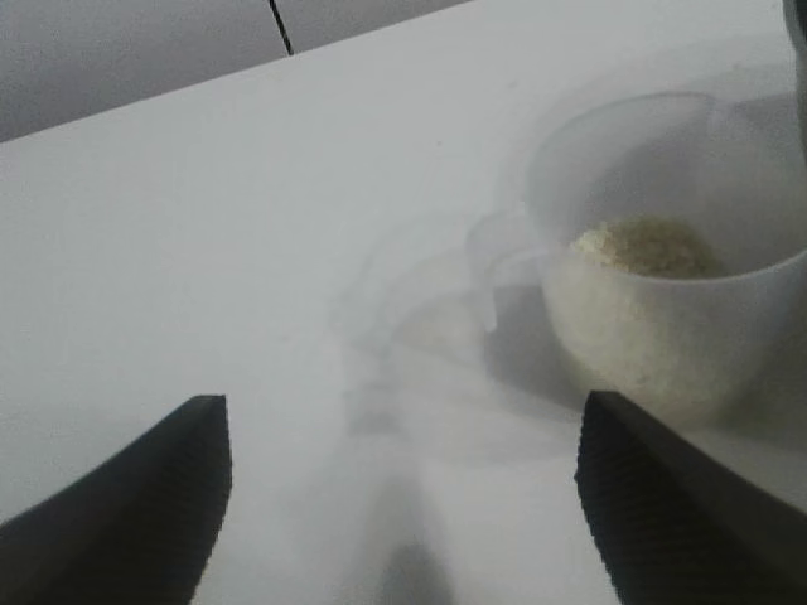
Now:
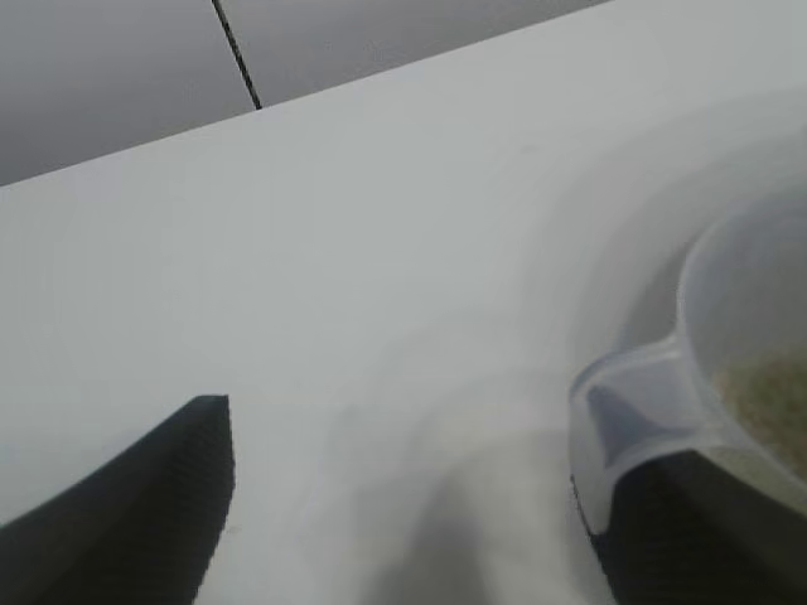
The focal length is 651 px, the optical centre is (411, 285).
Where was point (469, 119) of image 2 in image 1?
[470, 55]
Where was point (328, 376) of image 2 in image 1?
[349, 249]
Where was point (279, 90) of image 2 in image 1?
[310, 33]
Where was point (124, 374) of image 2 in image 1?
[195, 251]
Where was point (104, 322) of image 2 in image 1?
[176, 214]
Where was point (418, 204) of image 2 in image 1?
[423, 125]
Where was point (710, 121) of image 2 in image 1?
[665, 56]
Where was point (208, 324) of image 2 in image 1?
[258, 215]
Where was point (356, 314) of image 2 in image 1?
[371, 207]
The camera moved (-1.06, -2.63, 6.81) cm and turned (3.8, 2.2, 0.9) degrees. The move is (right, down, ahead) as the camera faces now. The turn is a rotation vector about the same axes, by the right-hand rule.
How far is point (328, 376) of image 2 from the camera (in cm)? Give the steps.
In image 1: (349, 249)
Lens distortion: small
Without the rotation = (349, 249) rotated by (-3.8, -2.2, -0.9) degrees = (324, 293)
Shift in y = 293 − 376 = -83 px
Pixels from centre = 293 − 285 = 8 px
Depth = (focal length × move down − pixels from centre × move ahead) ÷ shift = (651 × (-2.63) − 8 × 6.81) ÷ (-83) = (-1712.13 − 54.48) ÷ (-83) = -1766.61 ÷ (-83) = 21.3 cm
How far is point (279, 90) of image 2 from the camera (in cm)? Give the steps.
In image 1: (310, 33)
Lens distortion: small
Without the rotation = (310, 33) rotated by (-3.8, -2.2, -0.9) degrees = (283, 82)
Shift in y = 82 − 90 = -8 px, too small to triangulate
Depth ≈ 40.4 cm
